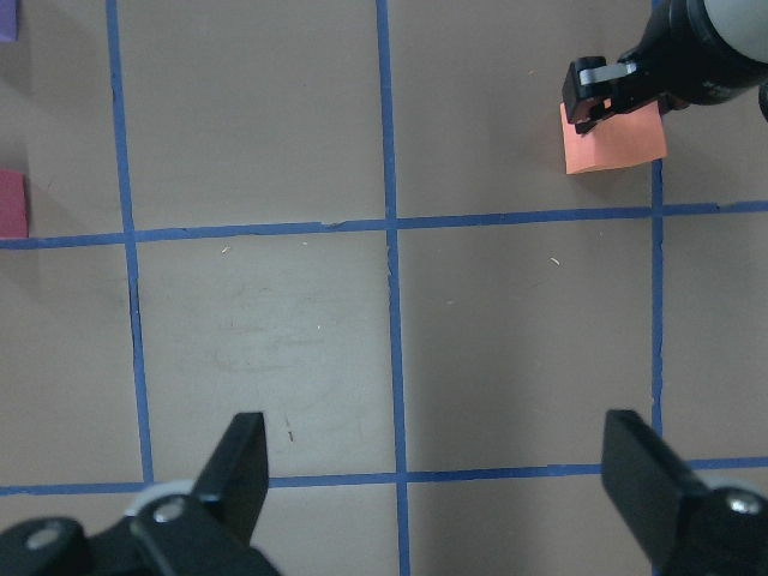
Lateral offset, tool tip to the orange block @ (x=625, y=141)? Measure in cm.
right: 16.7 centimetres

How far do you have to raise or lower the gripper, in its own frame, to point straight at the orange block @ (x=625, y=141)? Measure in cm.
up: 9.2 centimetres

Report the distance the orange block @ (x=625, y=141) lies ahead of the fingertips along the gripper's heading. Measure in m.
0.319 metres

